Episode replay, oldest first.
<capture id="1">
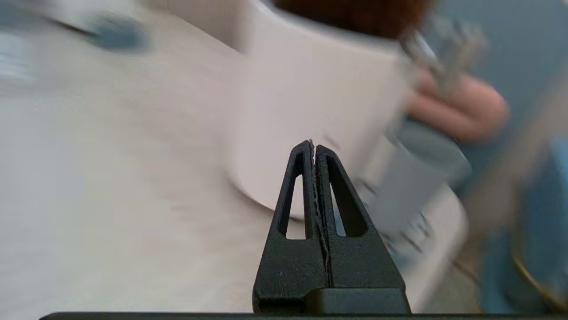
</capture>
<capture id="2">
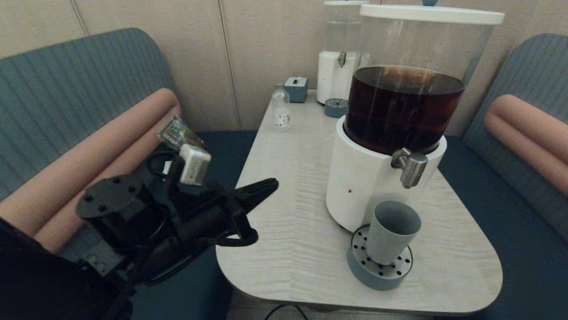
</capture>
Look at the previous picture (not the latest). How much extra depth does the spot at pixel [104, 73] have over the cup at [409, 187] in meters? About 0.308 m.
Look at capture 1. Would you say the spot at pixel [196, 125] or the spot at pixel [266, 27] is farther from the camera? The spot at pixel [196, 125].
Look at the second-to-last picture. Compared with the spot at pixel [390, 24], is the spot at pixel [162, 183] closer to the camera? No.
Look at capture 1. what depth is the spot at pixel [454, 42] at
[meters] About 0.261 m.
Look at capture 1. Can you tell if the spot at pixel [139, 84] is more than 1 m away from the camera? No.
